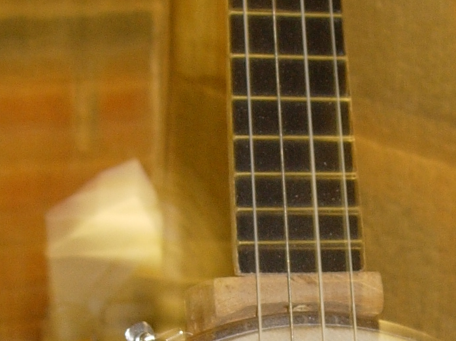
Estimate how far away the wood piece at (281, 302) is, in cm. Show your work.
Edge pixels: (187, 308), (383, 292)
True size ≈ 6.6 cm
Apparent size = √((383 - 187)² + (308 - 292)²) = 197 px
Focal length ≈ 1860 px
Distance = focal length × true size / apparent size = 1860 × 6.6 / 197 = 62.3 cm
